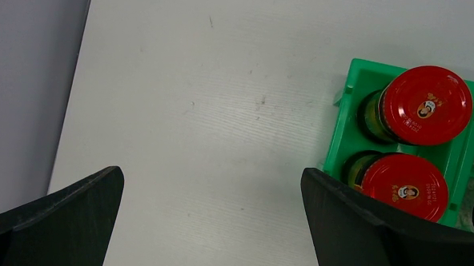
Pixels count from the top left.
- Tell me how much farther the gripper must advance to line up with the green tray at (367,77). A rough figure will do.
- 17 centimeters
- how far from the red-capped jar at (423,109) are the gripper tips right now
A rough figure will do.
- 20 centimeters
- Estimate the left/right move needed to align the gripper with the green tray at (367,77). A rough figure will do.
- 15 centimeters to the right
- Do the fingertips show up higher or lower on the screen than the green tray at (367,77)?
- lower
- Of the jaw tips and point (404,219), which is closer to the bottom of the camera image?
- point (404,219)
